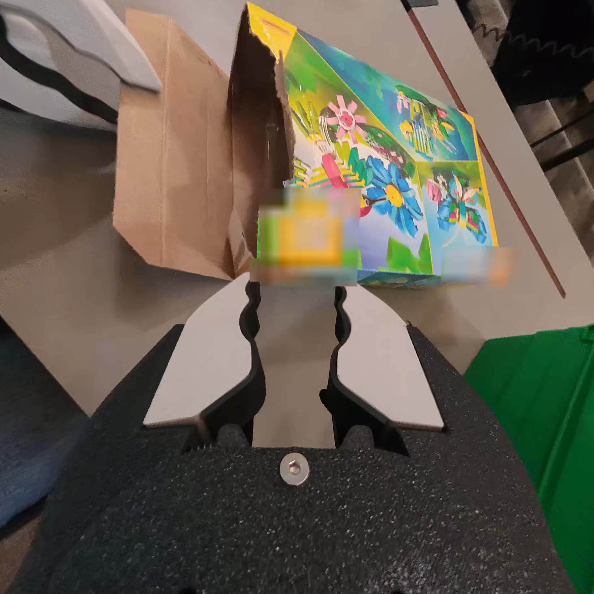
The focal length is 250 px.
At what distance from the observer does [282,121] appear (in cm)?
17.8

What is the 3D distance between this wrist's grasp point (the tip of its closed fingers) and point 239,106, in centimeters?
18.7

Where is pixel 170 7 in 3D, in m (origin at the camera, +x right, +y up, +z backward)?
(-0.109, 0.251, -0.216)

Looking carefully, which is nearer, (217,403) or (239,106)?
(217,403)

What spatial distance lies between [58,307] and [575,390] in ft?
1.219

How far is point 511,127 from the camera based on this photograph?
461 mm

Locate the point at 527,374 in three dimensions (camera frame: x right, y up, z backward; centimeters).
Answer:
(22.0, -7.4, -23.7)

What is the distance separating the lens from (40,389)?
0.248 m

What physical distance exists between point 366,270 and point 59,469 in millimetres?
355

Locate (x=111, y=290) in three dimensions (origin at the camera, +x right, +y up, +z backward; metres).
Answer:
(-0.122, 0.004, -0.164)

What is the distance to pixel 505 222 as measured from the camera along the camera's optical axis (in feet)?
1.288

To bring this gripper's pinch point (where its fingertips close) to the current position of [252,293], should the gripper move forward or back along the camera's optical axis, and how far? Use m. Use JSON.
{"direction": "back", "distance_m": 0.029}

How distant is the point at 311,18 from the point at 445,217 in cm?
28.2

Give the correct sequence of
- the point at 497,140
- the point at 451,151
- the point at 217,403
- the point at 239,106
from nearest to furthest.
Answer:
the point at 217,403
the point at 239,106
the point at 451,151
the point at 497,140

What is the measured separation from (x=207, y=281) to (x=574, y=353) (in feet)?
1.080

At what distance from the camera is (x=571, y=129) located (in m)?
2.688

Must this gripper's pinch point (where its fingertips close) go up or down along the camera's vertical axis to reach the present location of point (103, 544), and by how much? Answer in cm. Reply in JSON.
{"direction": "down", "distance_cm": 5.0}

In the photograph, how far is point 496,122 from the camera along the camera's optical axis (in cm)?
43.7

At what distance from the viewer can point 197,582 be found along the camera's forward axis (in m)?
0.037

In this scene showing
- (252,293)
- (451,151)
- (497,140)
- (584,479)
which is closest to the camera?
(252,293)

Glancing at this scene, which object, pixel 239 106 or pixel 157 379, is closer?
pixel 157 379

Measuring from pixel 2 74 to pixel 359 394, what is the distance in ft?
0.756

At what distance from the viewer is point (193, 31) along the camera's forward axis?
22.1 centimetres

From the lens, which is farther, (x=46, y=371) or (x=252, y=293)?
(x=46, y=371)

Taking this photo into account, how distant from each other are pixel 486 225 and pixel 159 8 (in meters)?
0.356

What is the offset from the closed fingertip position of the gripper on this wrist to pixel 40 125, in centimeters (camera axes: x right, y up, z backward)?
(-16.8, 10.2, -2.0)

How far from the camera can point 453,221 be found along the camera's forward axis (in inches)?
9.04
